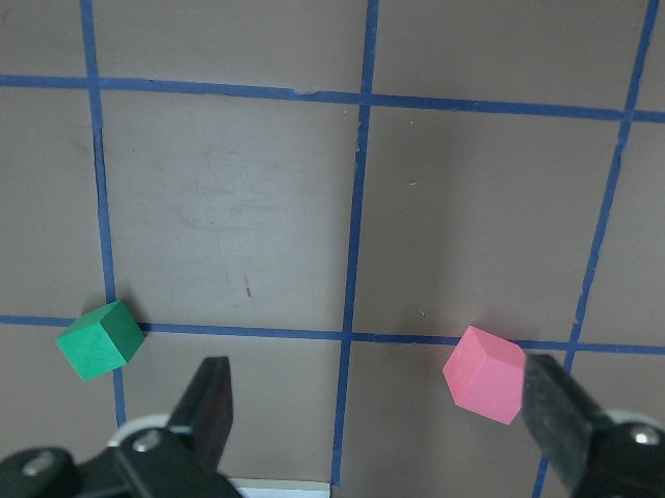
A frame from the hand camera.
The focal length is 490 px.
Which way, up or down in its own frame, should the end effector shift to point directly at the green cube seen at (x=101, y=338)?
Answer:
down
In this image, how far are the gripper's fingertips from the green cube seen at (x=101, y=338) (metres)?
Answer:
0.374 metres
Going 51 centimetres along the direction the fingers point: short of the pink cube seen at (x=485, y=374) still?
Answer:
no
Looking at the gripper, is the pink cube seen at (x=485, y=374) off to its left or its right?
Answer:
right
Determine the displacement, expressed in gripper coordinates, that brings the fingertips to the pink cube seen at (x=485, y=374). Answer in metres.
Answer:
right: 0.117 metres, down: 0.138 metres, forward: 0.273 metres
